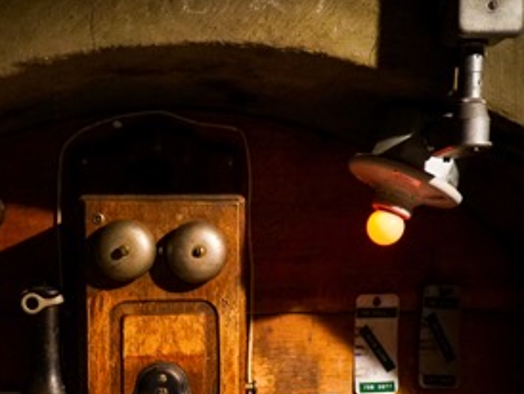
distance from the surface at column 262, row 240 to the surface at column 16, row 247: 1 ft
distance from camera to the pair of brass bells on phone: 4 ft
the surface at column 262, row 240 depth (from camera): 5 ft
the surface at column 314, row 310 distance from lens: 5 ft
camera depth of the surface at column 463, row 247: 5 ft
depth of the surface at column 16, row 247: 5 ft
3D dist the surface at column 314, row 310 to the pair of brass bells on phone near column 174, row 247: 1 ft
